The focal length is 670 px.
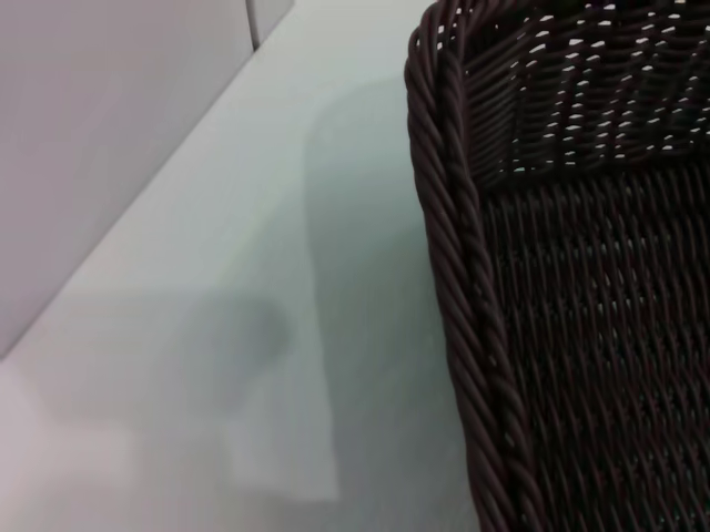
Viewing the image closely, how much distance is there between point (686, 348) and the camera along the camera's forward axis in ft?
0.911

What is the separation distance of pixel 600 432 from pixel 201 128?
21.4 centimetres

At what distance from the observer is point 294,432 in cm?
26.6

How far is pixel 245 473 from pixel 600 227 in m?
0.180

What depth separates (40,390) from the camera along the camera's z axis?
0.884 ft

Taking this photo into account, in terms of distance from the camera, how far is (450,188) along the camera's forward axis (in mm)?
203

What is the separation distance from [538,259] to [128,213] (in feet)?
0.583

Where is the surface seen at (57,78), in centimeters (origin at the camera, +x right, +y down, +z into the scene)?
(-9.1, -6.0, 21.4)

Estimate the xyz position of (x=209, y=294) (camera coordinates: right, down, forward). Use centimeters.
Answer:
(-5.8, 1.1, 28.4)

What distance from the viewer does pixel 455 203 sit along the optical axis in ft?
0.660

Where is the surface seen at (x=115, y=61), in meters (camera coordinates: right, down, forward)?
(-0.080, -0.072, 0.235)

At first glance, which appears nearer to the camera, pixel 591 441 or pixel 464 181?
pixel 464 181

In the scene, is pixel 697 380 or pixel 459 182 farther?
pixel 697 380

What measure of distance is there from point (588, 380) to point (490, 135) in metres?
0.105

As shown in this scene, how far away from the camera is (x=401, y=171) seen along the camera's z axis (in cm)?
30.5

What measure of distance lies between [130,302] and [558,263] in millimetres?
180

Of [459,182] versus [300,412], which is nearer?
[459,182]

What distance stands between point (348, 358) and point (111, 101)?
13.3 cm

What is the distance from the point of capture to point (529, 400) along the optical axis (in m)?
0.269

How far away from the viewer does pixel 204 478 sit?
0.260 meters

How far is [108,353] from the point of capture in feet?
0.902
